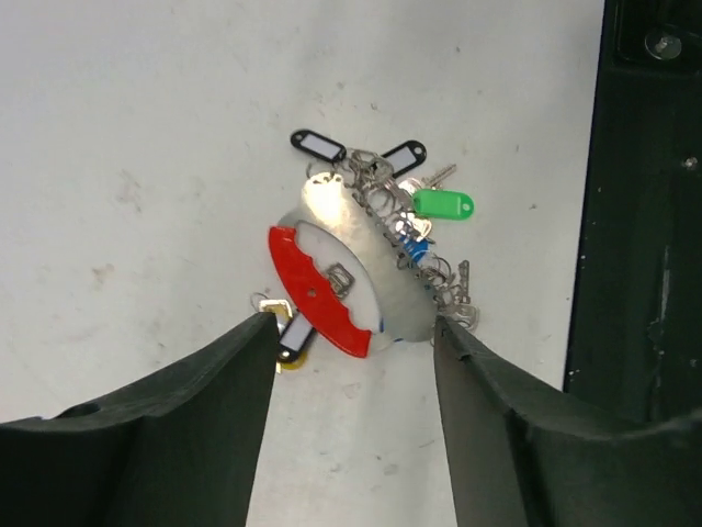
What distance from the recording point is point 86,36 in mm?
422

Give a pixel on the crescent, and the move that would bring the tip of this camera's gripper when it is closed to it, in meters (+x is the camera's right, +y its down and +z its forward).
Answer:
(315, 291), offset (-0.026, 0.001, 0.192)

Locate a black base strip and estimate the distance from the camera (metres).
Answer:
(665, 275), 0.342 metres

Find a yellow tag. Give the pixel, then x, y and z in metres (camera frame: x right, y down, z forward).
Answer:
[296, 361], at (-0.038, 0.070, 0.341)

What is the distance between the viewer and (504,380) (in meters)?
0.091

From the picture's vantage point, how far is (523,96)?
0.385 m

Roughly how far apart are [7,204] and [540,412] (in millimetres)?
440

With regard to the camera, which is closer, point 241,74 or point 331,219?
point 331,219

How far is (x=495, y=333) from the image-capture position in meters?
0.339

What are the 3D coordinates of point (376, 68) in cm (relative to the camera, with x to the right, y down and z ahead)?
(2.2, -16.3, 39.8)

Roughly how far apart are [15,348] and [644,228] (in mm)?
479

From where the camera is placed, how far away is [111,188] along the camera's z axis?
38.4 centimetres

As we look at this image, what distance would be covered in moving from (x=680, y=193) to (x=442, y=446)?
0.266 metres

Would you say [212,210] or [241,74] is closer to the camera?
[212,210]

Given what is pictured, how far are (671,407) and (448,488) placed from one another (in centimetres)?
16.7

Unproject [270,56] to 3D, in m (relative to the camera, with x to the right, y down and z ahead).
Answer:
(-0.068, -0.175, 0.406)

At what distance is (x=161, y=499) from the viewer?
0.072 metres

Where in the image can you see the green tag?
[443, 204]

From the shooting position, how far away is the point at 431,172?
0.373 meters

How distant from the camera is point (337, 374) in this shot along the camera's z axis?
0.338 meters
